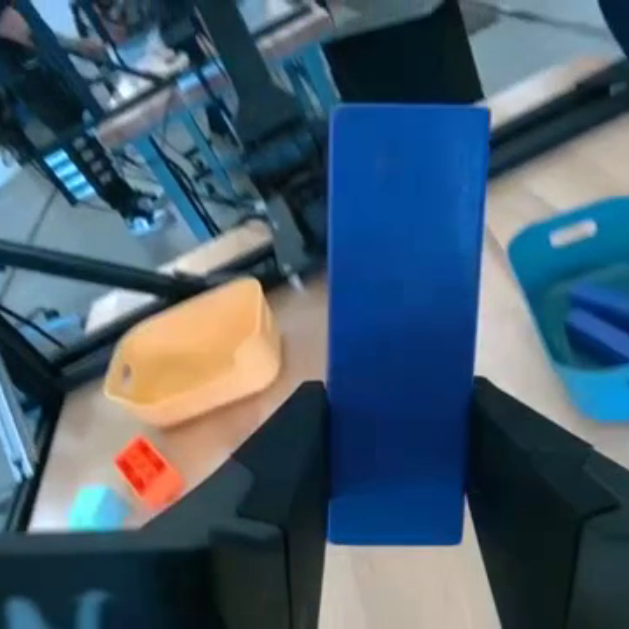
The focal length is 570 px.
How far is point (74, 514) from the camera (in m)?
0.430
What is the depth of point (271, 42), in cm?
168.0
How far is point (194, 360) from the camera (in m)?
0.549
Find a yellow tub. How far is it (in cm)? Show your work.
Location: (198, 357)
Opposite edges: (105, 392), (273, 325)
Size in the image = sqrt((273 - 105)**2 + (392 - 325)**2) = 181 px
Physical size ~ 15.9 cm
Distance from the camera = focal length * physical size / size in the image = 570 * 15.9 / 181 = 50.1 cm
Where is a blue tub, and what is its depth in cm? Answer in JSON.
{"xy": [614, 245], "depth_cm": 41.3}
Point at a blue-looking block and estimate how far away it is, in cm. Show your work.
Location: (407, 158)
Opposite edges: (402, 543), (411, 106)
Size in the image = sqrt((411 - 402)**2 + (543 - 106)**2) = 437 px
Physical size ~ 7.2 cm
Distance from the camera = focal length * physical size / size in the image = 570 * 7.2 / 437 = 9.4 cm
